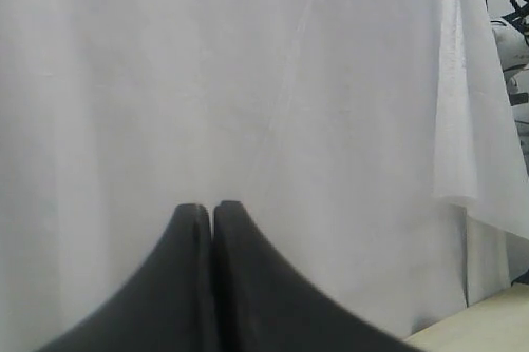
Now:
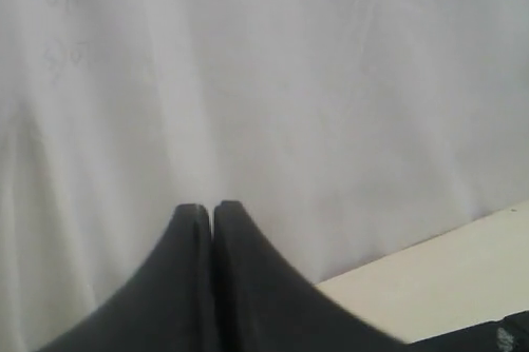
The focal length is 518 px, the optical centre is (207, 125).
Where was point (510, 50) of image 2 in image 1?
[389, 198]
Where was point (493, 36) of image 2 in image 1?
[376, 185]
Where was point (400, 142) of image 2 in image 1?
hidden
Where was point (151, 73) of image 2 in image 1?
[52, 216]
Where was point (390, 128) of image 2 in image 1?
hidden
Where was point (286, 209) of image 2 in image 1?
out of view
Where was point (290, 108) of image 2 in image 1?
hidden
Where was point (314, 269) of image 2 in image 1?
out of view
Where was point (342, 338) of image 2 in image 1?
on the gripper
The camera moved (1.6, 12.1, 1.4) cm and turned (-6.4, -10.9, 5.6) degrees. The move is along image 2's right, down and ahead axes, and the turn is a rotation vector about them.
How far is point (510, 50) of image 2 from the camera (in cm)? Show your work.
Same point in image 1: (389, 198)
Lens distortion: small
With the camera's turn undone = (389, 198) rotated by (6.4, 10.9, -5.6) degrees = (511, 119)
Shift in y = 119 − 50 = 69 px
Pixels from centre = 119 − 125 = -6 px
Depth = (focal length × move down − pixels from centre × move ahead) / shift = (518 × 12.1 − (-6) × 1.4) / 69 = (6267.8 − (-8.4)) / 69 = 6276.2 / 69 = 91.0 cm
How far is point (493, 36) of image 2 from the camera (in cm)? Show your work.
Same point in image 1: (376, 185)
Lens distortion: small
With the camera's turn undone = (376, 185) rotated by (6.4, 10.9, -5.6) degrees = (495, 106)
Shift in y = 106 − 36 = 70 px
Pixels from centre = 106 − 125 = -19 px
Depth = (focal length × move down − pixels from centre × move ahead) / shift = (518 × 12.1 − (-19) × 1.4) / 70 = (6267.8 − (-26.6)) / 70 = 6294.4 / 70 = 89.9 cm
